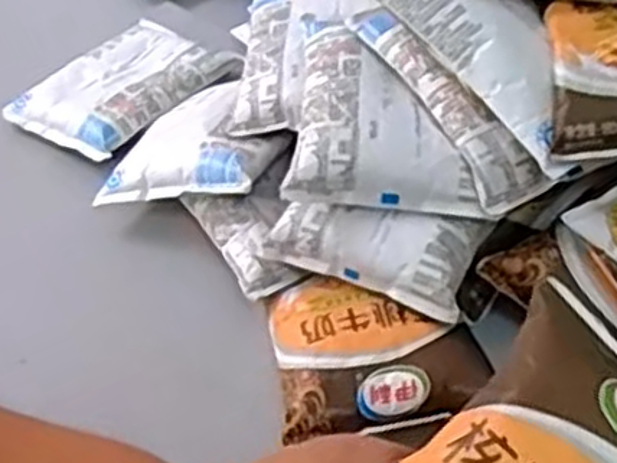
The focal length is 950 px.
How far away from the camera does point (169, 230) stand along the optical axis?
1.696 feet

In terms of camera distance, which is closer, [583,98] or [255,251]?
[583,98]

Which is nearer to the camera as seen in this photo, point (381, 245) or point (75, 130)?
point (381, 245)

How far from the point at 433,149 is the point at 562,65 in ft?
0.212

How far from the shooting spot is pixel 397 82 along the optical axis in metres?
0.463

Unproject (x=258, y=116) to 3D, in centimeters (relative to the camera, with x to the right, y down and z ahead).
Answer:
(-2.6, -6.1, 49.8)

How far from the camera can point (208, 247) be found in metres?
0.501

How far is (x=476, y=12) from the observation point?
1.443ft

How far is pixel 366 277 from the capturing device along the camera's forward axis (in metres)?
0.441

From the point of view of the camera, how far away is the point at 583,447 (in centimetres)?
24.7

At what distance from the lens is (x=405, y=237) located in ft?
1.420

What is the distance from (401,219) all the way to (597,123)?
0.091m

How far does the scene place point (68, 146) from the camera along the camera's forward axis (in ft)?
1.819

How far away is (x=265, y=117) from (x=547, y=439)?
28.2 centimetres

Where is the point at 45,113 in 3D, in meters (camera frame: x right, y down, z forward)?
(-0.162, -0.073, 0.570)

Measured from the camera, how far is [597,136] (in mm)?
411

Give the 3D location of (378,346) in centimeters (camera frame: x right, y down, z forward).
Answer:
(3.0, 5.0, 42.2)

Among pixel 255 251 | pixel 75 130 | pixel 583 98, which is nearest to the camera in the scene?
pixel 583 98

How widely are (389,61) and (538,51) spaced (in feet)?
0.227

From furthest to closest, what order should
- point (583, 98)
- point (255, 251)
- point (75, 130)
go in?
1. point (75, 130)
2. point (255, 251)
3. point (583, 98)

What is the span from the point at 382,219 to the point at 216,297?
0.316 ft

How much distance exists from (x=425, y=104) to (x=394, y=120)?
0.058ft

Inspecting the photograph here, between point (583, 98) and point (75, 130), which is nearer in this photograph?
point (583, 98)
